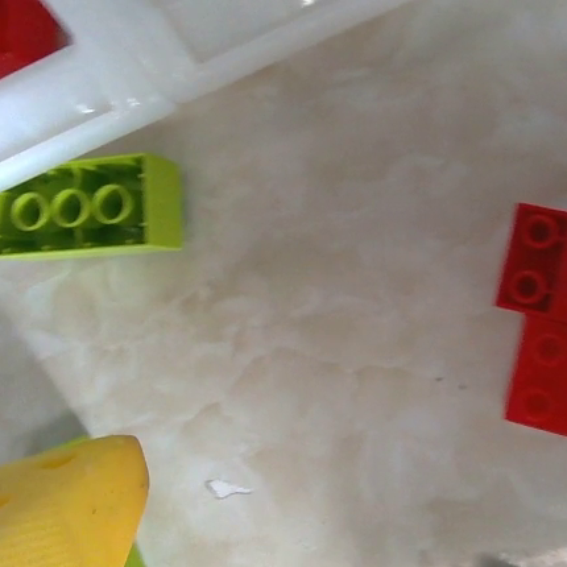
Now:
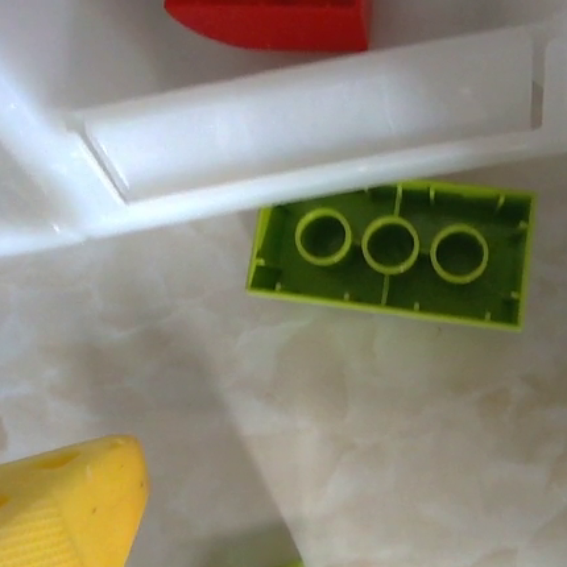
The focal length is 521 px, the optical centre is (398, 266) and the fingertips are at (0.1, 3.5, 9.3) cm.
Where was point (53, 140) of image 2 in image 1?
out of view
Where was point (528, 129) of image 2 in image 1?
[107, 112]
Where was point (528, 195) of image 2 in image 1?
[141, 155]
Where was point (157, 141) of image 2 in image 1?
out of view
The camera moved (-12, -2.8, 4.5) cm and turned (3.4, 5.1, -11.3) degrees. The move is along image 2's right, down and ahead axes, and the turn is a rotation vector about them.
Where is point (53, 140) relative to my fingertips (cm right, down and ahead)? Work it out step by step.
Match in image 1: out of view, so can't triangulate
Depth by eye ≈ 9.9 cm
Right of the camera = (x - centre x) * depth / focal length = (53 - 398) * 9.9 / 521 = -6.6 cm
Down from the camera = (y - centre y) * depth / focal length = (140 - 266) * 9.9 / 521 = -2.4 cm
Offset = (right, down, depth) - fingertips = (-6.6, -2.4, 9.9) - (0.1, 3.5, 9.3) = (-6.7, -5.9, 0.6) cm
Between the fingers? no
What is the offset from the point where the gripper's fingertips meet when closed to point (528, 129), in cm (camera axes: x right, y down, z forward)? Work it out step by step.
Match in image 1: (107, 112)
Lens distortion: small
With the camera's turn undone = (107, 112) rotated by (-3.4, -5.1, 11.3) degrees = (85, 78)
Disparity in x = 85 - 528 = -443 px
Pixels from centre = 85 - 398 = -313 px
Depth = (focal length * move right - pixels from centre * move ahead) / disparity = (521 * (-12) - (-313) * 4.5) / (-443) = (-6252 - (-1408.5)) / (-443) = -4843.5 / (-443) = 10.9 cm
Right of the camera = (x - centre x) * depth / focal length = (528 - 398) * 10.9 / 521 = 2.7 cm
Down from the camera = (y - centre y) * depth / focal length = (129 - 266) * 10.9 / 521 = -2.9 cm
Offset = (right, down, depth) - fingertips = (2.7, -2.9, 10.9) - (0.1, 3.5, 9.3) = (2.6, -6.4, 1.6) cm
Between the fingers? no
